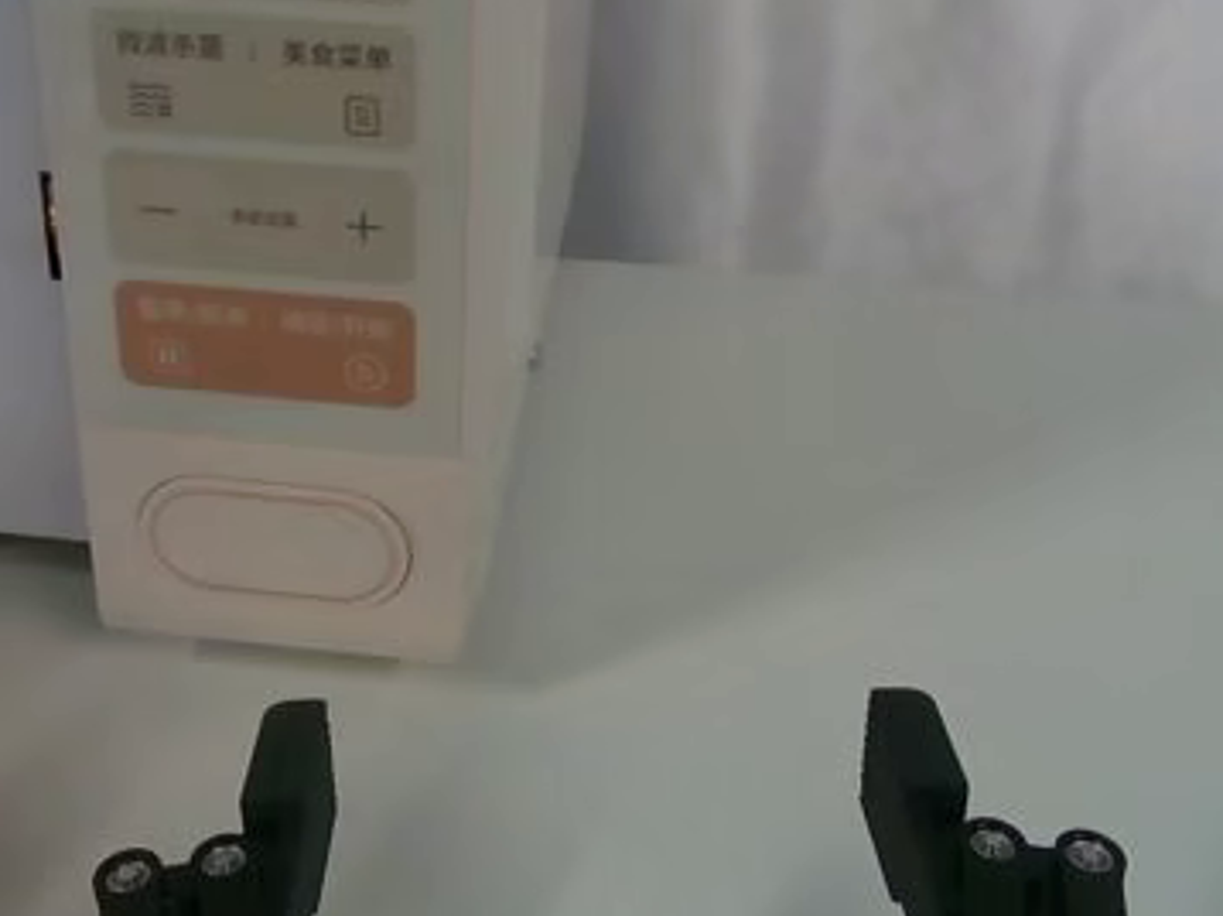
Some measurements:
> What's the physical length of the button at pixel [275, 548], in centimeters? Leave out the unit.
5.8
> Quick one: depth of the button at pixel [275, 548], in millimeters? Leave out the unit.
280
